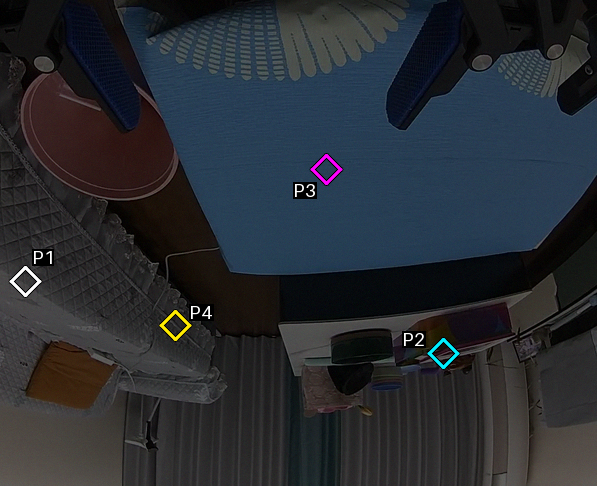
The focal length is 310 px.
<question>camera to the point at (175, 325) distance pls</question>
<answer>Around 1.243 m.</answer>
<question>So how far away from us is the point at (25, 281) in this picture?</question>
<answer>Its depth is about 0.444 m.</answer>
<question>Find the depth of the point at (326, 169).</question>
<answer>Roughly 0.350 m.</answer>
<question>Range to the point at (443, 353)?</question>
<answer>Somewhere near 0.542 m.</answer>
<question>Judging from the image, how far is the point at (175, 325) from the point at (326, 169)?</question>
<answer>About 1.154 m, straight-line.</answer>
